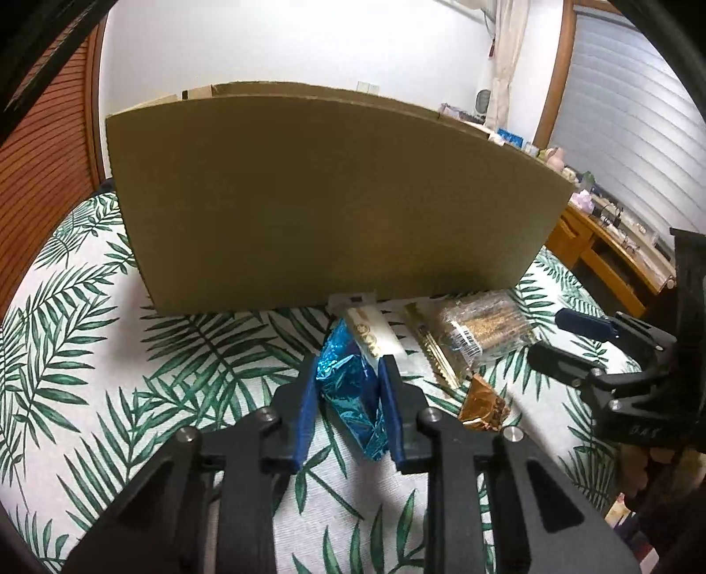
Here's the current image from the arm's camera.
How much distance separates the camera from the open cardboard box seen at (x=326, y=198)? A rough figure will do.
around 12cm
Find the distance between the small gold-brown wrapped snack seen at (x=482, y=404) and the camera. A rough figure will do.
around 12cm
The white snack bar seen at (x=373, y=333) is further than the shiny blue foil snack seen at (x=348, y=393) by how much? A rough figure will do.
around 3cm
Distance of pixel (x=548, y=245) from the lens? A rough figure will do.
around 113cm
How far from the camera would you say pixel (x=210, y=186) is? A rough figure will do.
around 10cm
